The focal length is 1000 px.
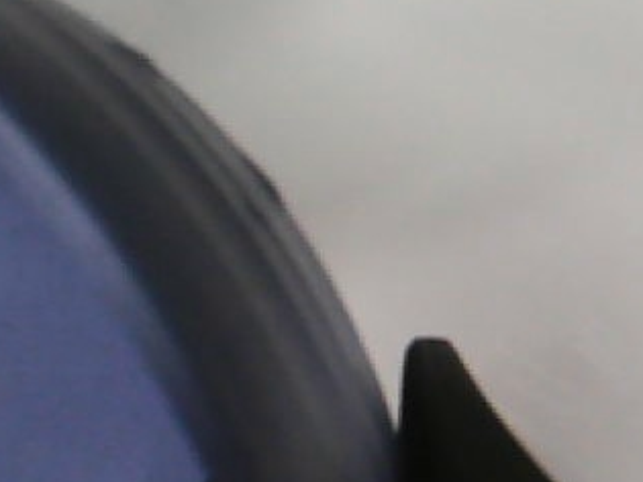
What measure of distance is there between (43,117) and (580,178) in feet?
0.781

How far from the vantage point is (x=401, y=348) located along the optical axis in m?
0.382

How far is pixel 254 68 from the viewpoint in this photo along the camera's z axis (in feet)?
1.076

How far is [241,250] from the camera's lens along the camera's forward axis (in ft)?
0.309

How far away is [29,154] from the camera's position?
7.6 centimetres

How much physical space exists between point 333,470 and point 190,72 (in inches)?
10.64

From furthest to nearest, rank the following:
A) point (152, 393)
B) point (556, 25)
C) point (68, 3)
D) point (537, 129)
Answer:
point (68, 3), point (537, 129), point (556, 25), point (152, 393)

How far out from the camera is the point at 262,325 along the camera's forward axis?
93mm

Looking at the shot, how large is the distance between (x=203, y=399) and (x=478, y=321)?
0.915 ft

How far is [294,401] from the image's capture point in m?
0.088

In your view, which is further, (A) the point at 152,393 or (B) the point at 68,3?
(B) the point at 68,3

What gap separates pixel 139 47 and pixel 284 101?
0.058 m

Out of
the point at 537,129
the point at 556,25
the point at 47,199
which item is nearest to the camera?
the point at 47,199

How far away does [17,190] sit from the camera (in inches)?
5.59

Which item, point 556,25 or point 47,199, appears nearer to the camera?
point 47,199

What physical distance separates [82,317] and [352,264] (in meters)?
0.223

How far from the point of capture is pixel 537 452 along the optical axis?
1.253ft

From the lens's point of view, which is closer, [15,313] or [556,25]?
[15,313]

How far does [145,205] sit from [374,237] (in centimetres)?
27.2

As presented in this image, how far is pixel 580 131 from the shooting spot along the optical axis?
0.928ft

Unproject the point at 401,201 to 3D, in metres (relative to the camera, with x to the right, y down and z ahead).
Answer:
(0.027, -0.013, 0.334)

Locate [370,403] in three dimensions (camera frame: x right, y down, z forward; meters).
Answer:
(0.005, 0.017, 0.108)

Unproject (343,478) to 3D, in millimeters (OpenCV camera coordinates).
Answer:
(2, 20, 89)
